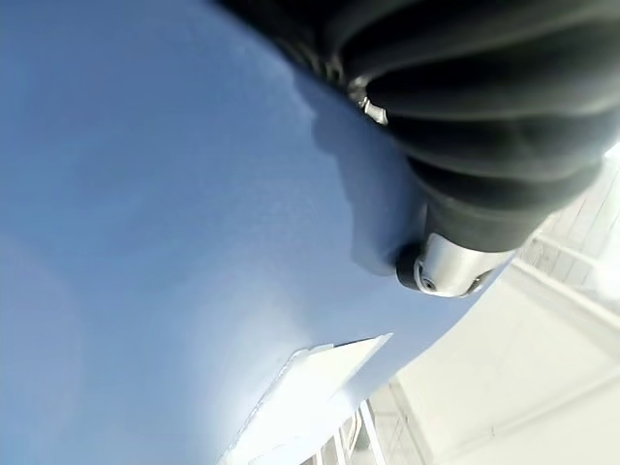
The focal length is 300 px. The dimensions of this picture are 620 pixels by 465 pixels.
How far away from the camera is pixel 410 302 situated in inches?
5.84

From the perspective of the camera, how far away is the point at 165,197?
0.072m

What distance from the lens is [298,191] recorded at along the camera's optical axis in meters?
0.088

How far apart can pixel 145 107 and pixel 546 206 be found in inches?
3.40

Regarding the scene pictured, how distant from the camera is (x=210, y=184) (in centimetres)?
7.5

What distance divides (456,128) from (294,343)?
0.109 meters

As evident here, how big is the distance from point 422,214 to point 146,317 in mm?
97

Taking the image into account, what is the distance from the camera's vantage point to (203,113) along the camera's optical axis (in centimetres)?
6.5

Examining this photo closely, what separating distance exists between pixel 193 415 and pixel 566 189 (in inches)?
5.98

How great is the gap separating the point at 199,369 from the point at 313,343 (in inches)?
2.04

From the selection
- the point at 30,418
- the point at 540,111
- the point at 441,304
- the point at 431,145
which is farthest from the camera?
the point at 441,304

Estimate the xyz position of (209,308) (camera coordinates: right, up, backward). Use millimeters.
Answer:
(-35, -20, -100)

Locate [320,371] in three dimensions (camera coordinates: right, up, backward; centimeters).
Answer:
(0.2, -6.5, -16.1)

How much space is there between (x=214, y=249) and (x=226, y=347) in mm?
48

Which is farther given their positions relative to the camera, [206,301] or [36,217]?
[206,301]

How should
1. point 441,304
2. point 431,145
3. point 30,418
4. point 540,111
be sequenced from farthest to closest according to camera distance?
point 441,304, point 30,418, point 431,145, point 540,111

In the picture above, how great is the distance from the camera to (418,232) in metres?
0.116

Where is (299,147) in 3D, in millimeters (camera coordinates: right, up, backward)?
(-4, 26, -79)

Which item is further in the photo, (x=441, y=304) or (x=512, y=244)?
(x=441, y=304)

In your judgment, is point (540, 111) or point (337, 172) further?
point (337, 172)

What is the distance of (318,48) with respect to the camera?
0.063 m

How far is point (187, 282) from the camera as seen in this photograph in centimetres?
9.0

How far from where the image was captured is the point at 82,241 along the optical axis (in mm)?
69
